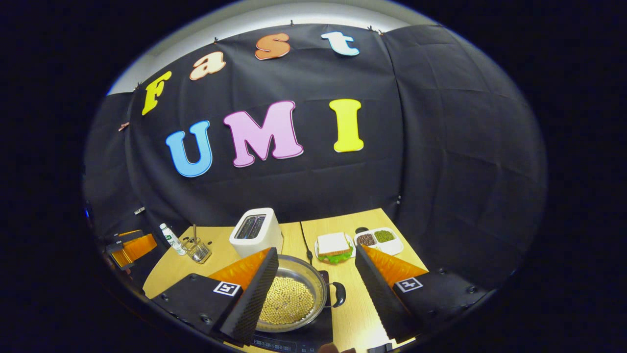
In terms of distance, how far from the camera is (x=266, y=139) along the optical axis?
73.4 centimetres

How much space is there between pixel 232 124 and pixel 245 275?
800 mm

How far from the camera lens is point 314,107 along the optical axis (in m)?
0.71

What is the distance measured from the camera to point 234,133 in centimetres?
69.7

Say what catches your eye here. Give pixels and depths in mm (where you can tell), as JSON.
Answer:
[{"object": "black induction cooktop", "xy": [300, 340]}, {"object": "sandwich plate", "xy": [334, 245], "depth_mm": 491}]

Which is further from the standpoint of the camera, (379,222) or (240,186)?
(240,186)

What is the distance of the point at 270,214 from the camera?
555mm

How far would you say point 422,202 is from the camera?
785 mm

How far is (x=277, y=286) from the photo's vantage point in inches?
12.59

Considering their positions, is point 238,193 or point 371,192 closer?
point 238,193

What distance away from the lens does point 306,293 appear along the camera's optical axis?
0.29 meters

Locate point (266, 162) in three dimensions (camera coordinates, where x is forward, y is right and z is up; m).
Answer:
(0.772, -0.235, 0.105)

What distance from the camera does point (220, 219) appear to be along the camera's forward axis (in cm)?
83.5

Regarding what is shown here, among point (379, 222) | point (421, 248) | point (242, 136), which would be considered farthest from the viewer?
point (421, 248)

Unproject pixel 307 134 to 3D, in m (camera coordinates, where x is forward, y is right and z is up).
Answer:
(0.752, -0.027, 0.262)

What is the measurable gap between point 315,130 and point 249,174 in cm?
42.4

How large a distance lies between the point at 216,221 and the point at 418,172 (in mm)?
1272

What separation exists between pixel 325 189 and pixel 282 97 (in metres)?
0.60
